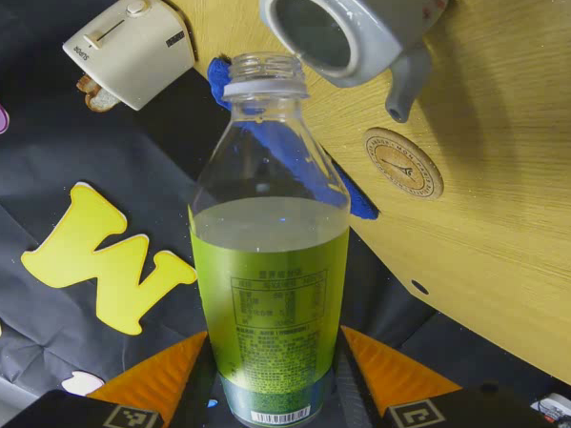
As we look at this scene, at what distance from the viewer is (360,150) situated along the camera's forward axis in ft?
1.07

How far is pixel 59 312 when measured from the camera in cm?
57.5

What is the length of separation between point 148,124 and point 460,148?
1.770 feet

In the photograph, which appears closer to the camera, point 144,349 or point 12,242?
point 12,242

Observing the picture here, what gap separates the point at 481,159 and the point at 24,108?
78.6cm

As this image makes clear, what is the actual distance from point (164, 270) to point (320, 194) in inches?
23.95

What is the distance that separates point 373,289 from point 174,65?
760 millimetres

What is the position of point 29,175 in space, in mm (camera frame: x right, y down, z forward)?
(-547, -90, 477)

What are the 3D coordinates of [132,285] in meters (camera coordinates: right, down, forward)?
(-0.342, 0.184, 0.604)

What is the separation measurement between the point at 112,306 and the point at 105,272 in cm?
10.3

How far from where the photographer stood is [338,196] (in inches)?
3.82

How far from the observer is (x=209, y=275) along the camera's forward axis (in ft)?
0.31

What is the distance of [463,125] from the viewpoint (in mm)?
171

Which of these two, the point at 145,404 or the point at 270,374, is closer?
the point at 145,404

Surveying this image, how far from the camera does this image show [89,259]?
0.56m

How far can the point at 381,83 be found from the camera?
202mm

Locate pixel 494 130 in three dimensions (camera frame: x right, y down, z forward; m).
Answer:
(0.130, -0.058, 0.150)

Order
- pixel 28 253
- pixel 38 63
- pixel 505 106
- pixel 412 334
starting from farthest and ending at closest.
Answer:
pixel 412 334
pixel 28 253
pixel 38 63
pixel 505 106

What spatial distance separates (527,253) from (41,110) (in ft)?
2.78

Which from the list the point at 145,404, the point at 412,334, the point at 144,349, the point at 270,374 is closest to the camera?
the point at 145,404

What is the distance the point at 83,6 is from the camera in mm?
384

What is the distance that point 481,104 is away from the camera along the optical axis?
142 mm

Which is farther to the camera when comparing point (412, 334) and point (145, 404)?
point (412, 334)
